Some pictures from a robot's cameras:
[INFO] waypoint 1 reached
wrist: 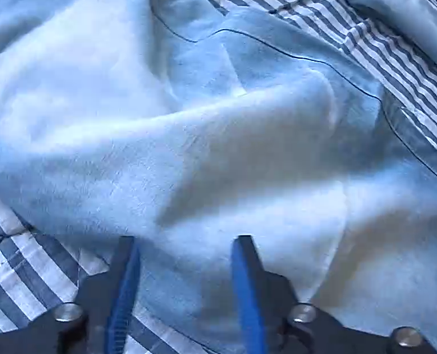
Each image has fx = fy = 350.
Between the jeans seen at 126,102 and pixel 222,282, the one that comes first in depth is pixel 222,282.
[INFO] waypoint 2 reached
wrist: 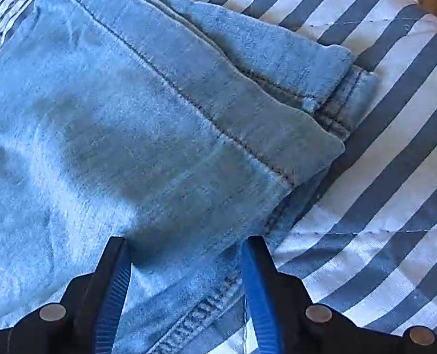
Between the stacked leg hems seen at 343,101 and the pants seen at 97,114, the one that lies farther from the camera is the pants.
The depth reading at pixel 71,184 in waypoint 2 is 16cm.
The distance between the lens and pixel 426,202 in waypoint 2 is 13cm.
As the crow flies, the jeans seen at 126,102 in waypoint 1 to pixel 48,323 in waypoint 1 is 15cm.
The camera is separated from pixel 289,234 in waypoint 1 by 18cm.
